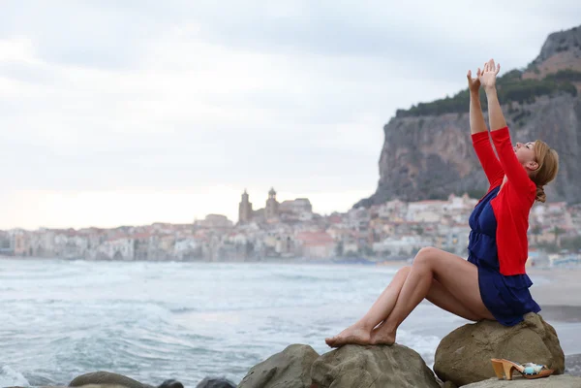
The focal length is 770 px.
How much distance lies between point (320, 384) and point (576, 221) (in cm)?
7649

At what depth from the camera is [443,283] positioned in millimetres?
3725

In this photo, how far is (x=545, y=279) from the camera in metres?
32.1

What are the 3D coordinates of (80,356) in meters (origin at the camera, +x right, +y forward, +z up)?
(-2.36, 8.73, -1.83)

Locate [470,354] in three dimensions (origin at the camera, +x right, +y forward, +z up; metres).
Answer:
(0.89, 3.82, -0.79)

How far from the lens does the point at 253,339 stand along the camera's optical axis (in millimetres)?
10461

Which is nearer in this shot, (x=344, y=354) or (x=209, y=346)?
(x=344, y=354)

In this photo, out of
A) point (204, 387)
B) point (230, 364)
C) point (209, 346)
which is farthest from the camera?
point (209, 346)

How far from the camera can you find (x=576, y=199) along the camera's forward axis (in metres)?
78.7

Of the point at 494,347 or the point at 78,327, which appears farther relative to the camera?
the point at 78,327

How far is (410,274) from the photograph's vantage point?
12.1 ft

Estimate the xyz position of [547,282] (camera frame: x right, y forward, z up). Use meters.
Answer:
(9.56, 28.80, -3.29)

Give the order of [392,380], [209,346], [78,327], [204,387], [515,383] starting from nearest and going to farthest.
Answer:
[515,383] → [392,380] → [204,387] → [209,346] → [78,327]

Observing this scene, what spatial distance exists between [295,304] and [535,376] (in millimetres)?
15369

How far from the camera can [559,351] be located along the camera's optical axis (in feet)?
12.4

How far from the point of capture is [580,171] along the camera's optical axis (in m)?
79.5

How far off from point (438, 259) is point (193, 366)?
4.92m

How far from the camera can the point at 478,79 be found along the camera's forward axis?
12.3 feet

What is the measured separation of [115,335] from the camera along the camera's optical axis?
10805 millimetres

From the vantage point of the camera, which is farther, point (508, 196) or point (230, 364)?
point (230, 364)

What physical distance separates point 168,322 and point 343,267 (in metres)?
58.6

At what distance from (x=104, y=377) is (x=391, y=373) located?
1.94 meters

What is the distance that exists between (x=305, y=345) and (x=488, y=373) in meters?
0.97
